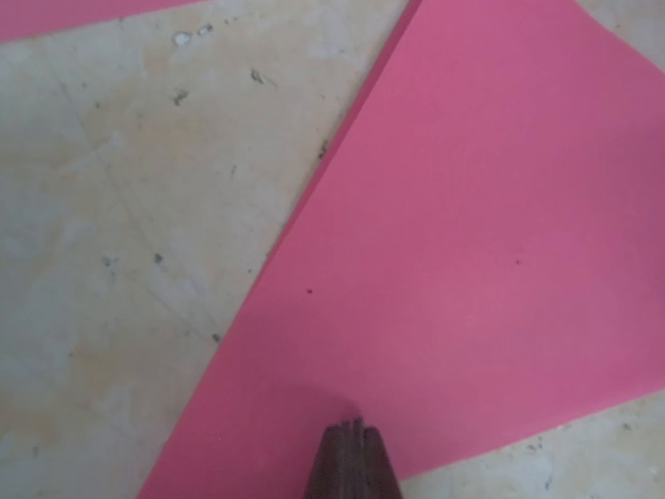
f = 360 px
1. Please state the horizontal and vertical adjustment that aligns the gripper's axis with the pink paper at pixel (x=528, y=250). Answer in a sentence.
Move the gripper 5.3 centimeters to the right and 3.7 centimeters up.
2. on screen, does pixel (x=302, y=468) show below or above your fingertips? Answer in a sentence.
In the picture, pixel (x=302, y=468) is below the fingertips.
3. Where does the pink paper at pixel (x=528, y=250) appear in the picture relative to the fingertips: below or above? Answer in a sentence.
In the picture, the pink paper at pixel (x=528, y=250) is above the fingertips.
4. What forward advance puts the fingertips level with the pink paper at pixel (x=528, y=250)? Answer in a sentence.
It's 2.4 centimeters.
